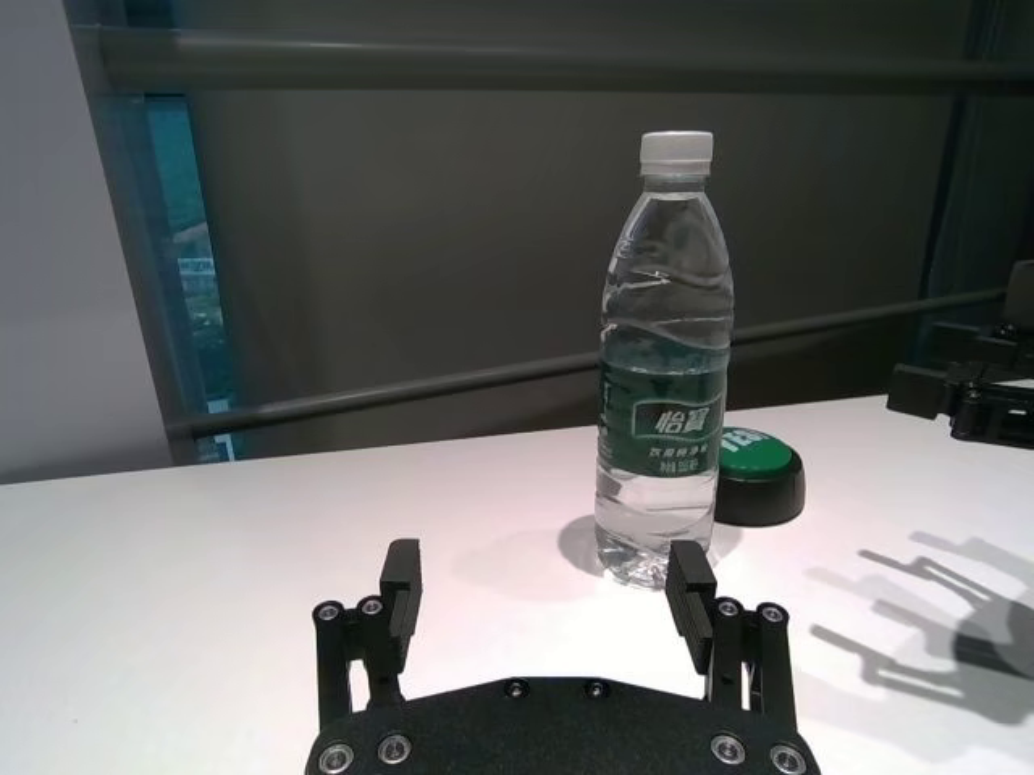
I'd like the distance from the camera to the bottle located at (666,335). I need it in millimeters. 286 millimeters
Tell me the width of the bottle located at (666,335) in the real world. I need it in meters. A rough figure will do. 0.06 meters
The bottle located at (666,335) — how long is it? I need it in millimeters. 226 millimeters
